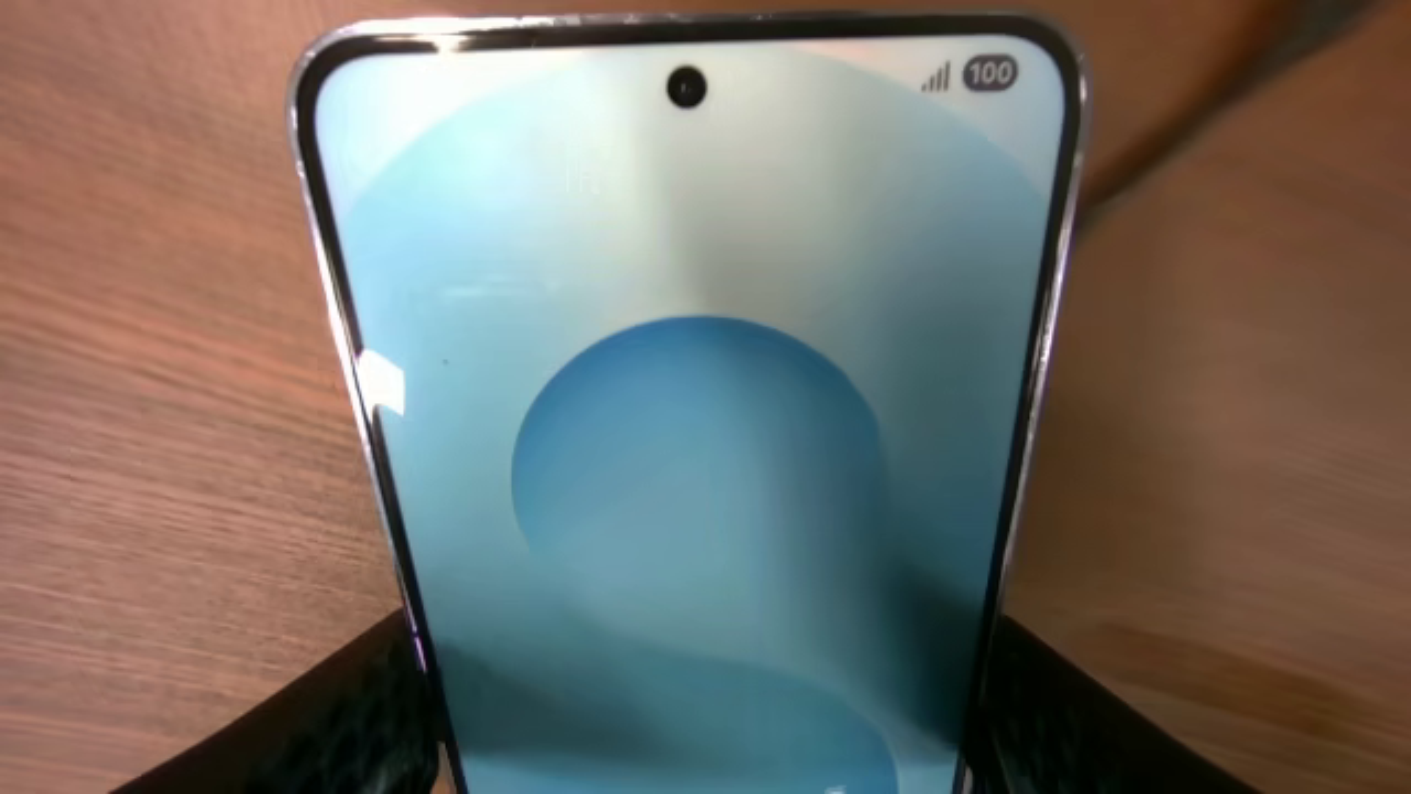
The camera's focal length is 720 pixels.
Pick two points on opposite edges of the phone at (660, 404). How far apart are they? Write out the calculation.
Physical size ≈ 7.4 cm
Endpoints: (356, 404), (1037, 404)
Size in the image = 1037 − 356 = 681 px
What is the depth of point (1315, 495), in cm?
16.9
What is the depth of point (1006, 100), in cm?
6.4
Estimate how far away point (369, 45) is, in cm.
6.5
